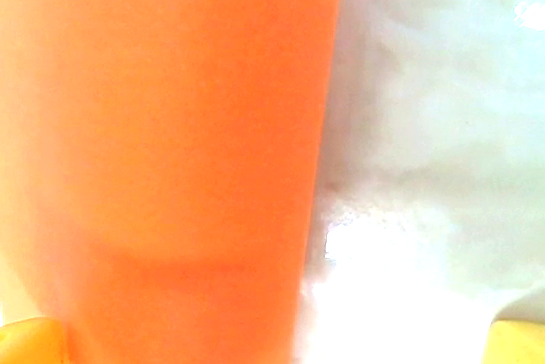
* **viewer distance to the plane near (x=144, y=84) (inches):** 2.7
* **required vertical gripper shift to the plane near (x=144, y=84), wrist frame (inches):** 2.1 up
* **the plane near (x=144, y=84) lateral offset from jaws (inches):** 0.8 to the left
